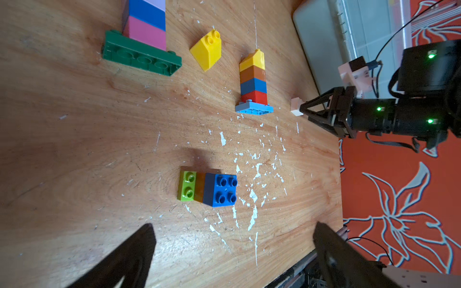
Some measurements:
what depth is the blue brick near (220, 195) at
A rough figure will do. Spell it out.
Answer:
one hundred sixty-six millimetres
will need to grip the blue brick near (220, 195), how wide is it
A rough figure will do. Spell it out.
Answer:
thirty-six millimetres
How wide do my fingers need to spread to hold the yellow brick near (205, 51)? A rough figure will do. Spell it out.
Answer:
forty-one millimetres
